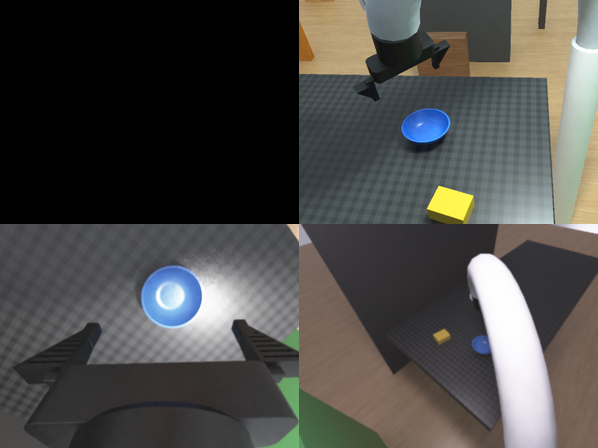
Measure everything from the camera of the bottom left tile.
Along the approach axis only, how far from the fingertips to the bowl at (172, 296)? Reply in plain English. Projected onto the approach axis, the distance from the fingertips to the bowl at (172, 296) comes to 12.4 centimetres.
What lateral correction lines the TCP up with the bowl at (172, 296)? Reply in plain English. Relative to the jaws, the side-to-side position of the bowl at (172, 296) is 0.7 centimetres right.
